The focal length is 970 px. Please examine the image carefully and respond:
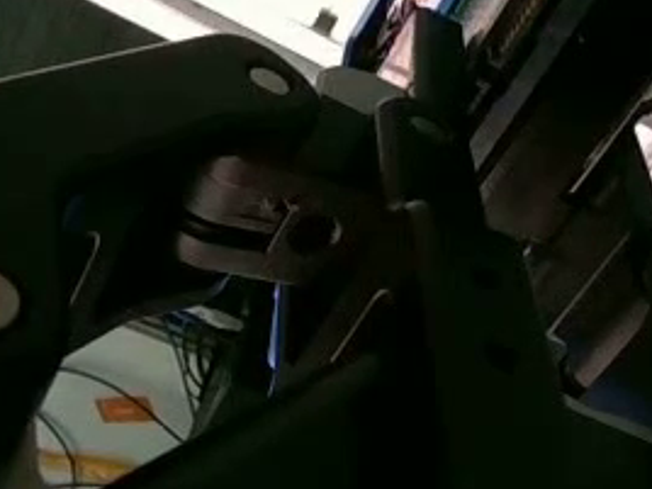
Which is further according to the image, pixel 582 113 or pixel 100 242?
pixel 582 113

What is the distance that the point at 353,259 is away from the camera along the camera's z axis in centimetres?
11.6

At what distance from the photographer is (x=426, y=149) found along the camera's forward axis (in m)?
0.113

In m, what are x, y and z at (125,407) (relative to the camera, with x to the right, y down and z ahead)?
(-0.302, 0.247, 1.531)

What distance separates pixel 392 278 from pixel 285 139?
22mm

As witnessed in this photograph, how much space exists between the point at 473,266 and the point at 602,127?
54 mm

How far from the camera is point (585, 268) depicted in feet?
0.445

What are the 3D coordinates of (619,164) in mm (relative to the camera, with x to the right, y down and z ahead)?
(44, -12, 140)

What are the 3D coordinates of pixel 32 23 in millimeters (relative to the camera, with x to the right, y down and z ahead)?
(-394, -302, 1338)

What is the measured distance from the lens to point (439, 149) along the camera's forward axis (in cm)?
11.4

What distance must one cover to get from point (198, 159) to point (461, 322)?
34 millimetres

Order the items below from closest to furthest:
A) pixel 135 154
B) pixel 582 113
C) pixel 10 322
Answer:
pixel 10 322
pixel 135 154
pixel 582 113

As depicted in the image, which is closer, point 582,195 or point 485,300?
point 485,300

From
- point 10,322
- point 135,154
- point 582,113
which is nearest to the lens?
point 10,322

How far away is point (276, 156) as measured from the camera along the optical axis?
11.0 centimetres

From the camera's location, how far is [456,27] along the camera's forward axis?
14.8 cm

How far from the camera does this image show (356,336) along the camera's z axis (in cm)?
10.3

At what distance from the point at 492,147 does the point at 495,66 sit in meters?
0.012

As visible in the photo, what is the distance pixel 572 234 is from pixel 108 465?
1.554 m

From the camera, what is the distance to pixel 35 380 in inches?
2.82

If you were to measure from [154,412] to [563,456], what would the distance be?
4.906ft

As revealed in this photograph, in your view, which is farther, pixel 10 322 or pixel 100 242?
pixel 100 242

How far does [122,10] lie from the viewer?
421 millimetres
